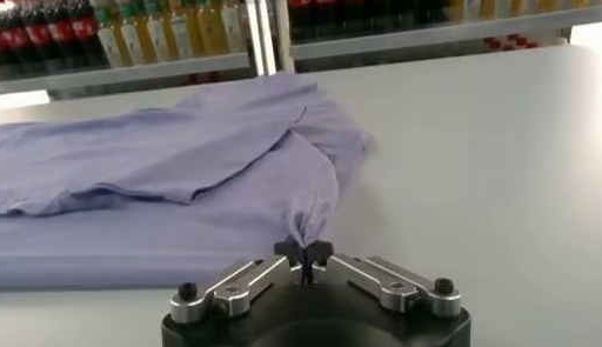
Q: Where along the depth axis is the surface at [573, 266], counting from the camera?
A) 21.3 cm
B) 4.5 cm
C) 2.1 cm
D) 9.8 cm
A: A
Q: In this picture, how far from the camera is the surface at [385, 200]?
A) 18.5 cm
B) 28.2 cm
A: B
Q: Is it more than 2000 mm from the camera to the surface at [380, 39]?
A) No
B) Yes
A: A
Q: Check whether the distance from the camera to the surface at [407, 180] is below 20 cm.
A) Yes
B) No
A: B
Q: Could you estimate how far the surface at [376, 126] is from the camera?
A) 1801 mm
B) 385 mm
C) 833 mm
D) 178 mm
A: B
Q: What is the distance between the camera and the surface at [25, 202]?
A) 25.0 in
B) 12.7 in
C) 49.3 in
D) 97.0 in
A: B
